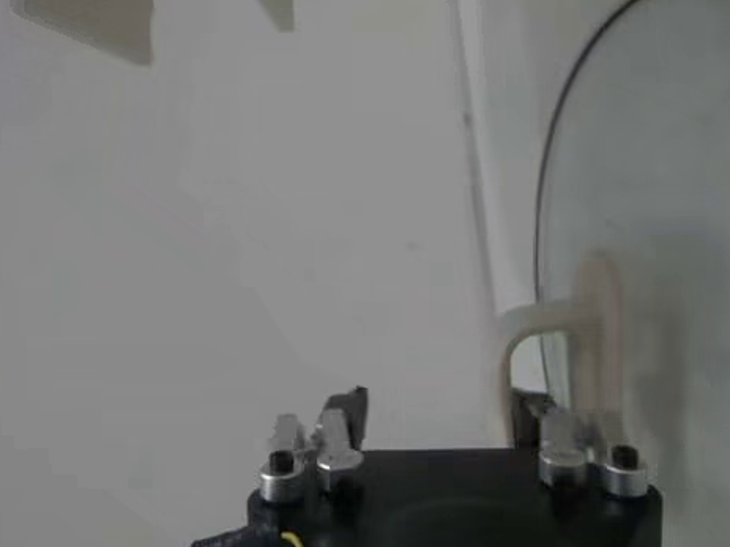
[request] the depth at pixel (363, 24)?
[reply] about 45.8 centimetres
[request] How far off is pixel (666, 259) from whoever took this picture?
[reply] about 17.6 centimetres
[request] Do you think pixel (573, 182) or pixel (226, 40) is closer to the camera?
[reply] pixel (573, 182)
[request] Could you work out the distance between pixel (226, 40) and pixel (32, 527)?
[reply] about 49.4 centimetres
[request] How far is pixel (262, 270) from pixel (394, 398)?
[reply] about 17.5 centimetres
